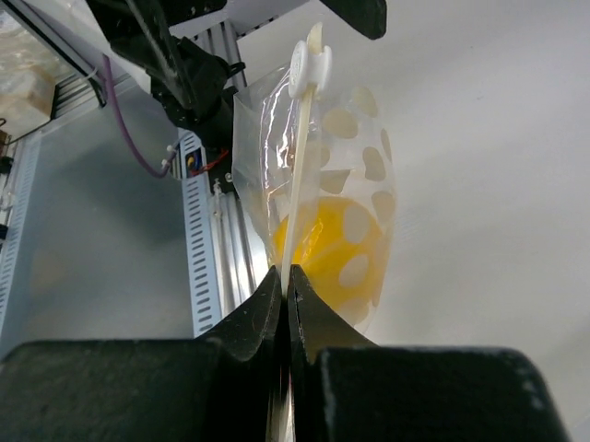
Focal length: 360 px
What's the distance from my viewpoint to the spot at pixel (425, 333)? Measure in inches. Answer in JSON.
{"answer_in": 13.2}
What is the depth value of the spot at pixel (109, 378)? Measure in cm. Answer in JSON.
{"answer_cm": 3.2}
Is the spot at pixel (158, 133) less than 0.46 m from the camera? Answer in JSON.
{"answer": false}
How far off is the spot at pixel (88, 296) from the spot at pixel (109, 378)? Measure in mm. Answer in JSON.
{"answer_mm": 568}
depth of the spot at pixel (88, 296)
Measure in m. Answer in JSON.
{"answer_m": 0.516}
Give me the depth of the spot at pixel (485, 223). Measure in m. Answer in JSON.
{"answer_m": 0.356}
